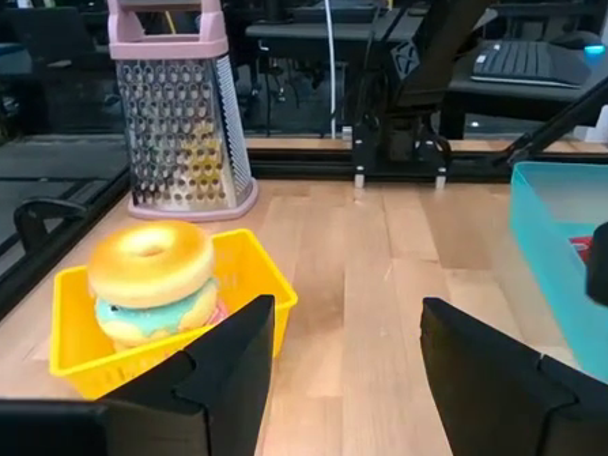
depth excess of the point at (x=38, y=125) over the yellow basket @ (x=76, y=328)	295 centimetres
more distant of the donut @ (x=150, y=267) / the point at (x=18, y=192)	the point at (x=18, y=192)
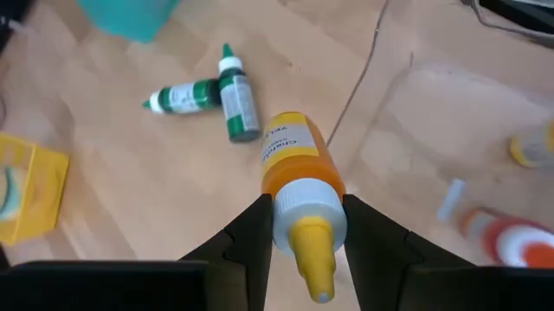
more distant of the orange bottle @ (x=294, y=160) / the point at (x=59, y=232)	the point at (x=59, y=232)
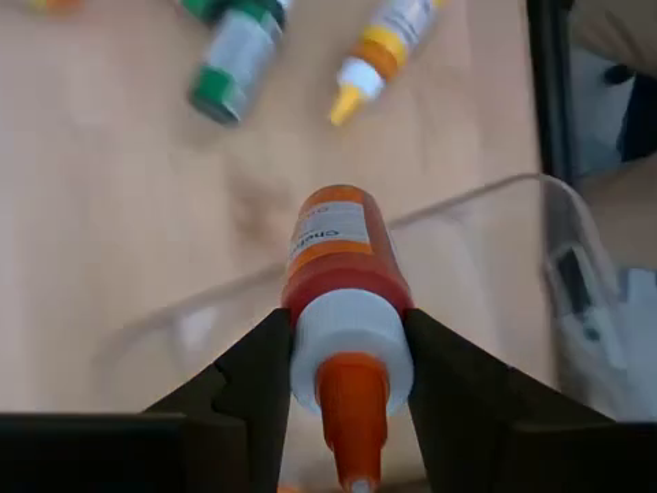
more distant of the point at (x=251, y=37) / the red bottle @ (x=342, y=267)	the point at (x=251, y=37)
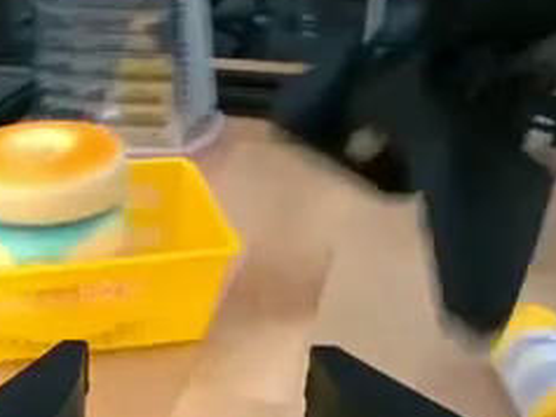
more distant of the point at (x=71, y=368) / the toy burger @ (x=41, y=183)	the toy burger @ (x=41, y=183)
